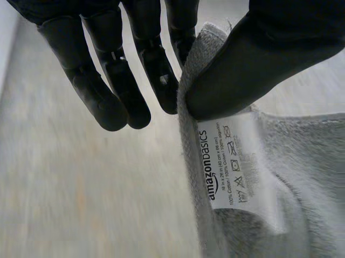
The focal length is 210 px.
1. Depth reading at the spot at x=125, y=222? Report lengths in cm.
47.2 cm
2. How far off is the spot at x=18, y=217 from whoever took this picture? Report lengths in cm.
47.7 cm
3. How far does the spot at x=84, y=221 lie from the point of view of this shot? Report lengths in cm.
47.5 cm
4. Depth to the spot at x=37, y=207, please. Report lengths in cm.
49.0 cm
